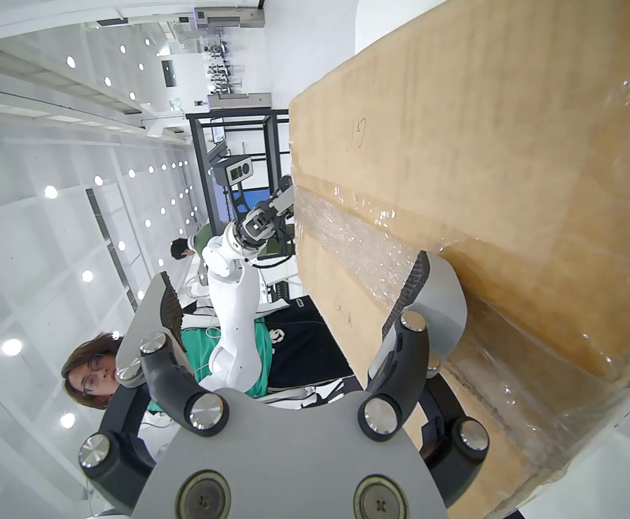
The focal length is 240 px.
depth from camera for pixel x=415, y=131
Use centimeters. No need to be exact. The depth is 11 cm.
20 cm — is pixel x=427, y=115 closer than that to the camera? yes
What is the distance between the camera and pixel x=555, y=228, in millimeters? Approximately 62 mm.
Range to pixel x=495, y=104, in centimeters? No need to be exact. Maybe 7 cm.
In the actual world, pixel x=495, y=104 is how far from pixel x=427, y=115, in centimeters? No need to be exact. About 3 cm, straight-line.
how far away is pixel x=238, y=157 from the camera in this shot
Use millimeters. Maybe 389 mm.
